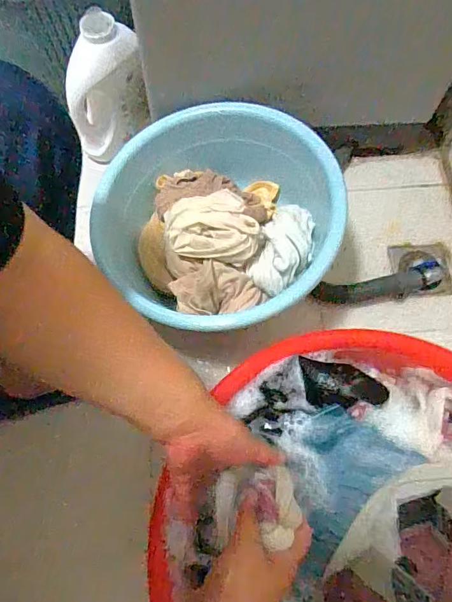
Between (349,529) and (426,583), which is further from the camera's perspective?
(349,529)

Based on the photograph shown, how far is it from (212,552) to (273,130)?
1.996ft

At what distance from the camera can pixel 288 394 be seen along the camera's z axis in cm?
55.7

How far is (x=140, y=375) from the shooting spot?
0.379m

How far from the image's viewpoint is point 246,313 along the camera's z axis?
58.5 centimetres

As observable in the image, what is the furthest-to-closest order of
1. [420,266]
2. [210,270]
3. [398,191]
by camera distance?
[398,191] → [420,266] → [210,270]

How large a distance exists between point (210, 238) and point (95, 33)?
413 millimetres

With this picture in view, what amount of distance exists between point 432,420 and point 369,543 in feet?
0.572

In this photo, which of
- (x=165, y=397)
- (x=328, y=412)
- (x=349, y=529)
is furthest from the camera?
(x=328, y=412)

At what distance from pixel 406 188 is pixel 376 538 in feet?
2.149

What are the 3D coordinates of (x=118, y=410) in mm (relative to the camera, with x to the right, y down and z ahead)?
(-95, 96, 385)

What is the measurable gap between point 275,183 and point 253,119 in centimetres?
12.1

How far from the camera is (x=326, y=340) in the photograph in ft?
1.917

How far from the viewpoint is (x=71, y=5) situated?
714 millimetres

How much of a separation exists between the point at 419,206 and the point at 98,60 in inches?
25.71

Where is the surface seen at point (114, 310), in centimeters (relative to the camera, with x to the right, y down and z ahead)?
(-9.3, 0.8, 36.5)

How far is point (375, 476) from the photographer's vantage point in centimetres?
50.5

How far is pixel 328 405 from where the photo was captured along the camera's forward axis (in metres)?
0.548

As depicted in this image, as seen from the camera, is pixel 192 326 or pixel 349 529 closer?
pixel 349 529

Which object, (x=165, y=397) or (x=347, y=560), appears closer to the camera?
(x=165, y=397)

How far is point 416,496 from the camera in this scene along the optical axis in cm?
48.7

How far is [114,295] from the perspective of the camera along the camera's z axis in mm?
363

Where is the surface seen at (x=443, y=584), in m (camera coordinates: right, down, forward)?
(0.217, 0.283, 0.436)
